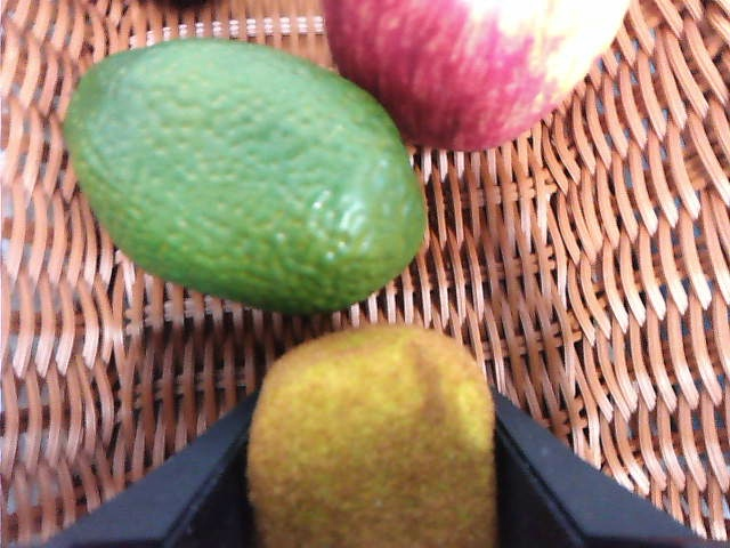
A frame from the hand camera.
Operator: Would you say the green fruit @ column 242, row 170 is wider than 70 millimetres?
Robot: No
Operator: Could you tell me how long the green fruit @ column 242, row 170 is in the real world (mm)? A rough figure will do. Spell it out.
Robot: Eighty-two millimetres
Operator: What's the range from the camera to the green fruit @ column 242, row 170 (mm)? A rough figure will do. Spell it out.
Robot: One hundred three millimetres
